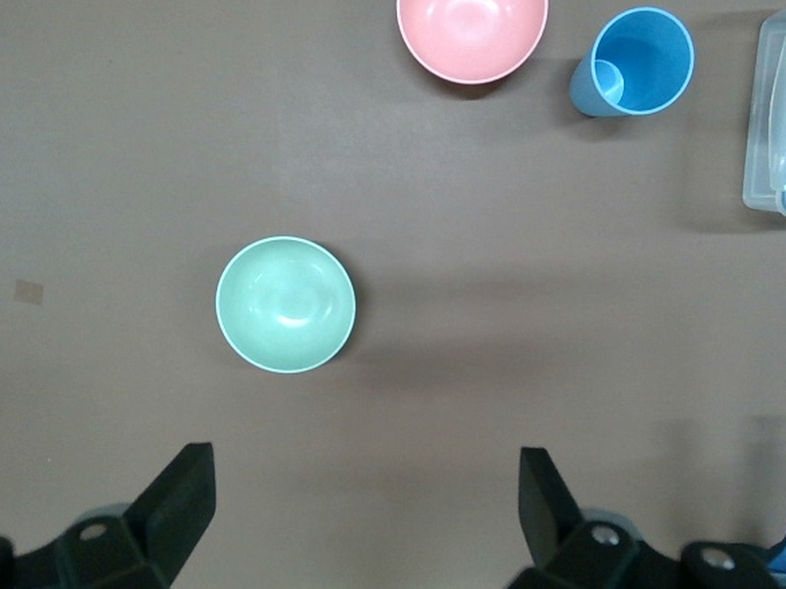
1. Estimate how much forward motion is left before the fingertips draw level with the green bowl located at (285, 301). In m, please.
It's 0.388 meters.
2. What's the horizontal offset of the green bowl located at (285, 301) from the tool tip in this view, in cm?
About 11.3 centimeters to the left, I think.
